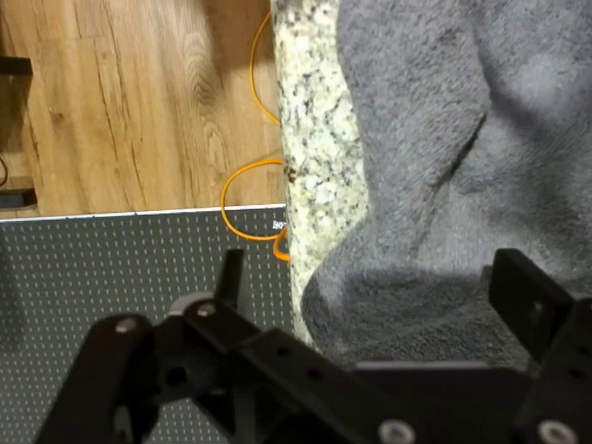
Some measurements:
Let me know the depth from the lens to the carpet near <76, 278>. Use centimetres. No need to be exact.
approximately 129 cm

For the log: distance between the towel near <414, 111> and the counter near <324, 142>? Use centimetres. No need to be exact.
approximately 9 cm

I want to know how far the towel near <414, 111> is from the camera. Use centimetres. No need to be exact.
approximately 17 cm

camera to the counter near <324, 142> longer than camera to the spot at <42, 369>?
no

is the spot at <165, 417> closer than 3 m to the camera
yes

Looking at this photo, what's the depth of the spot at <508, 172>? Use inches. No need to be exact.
approximately 9 in

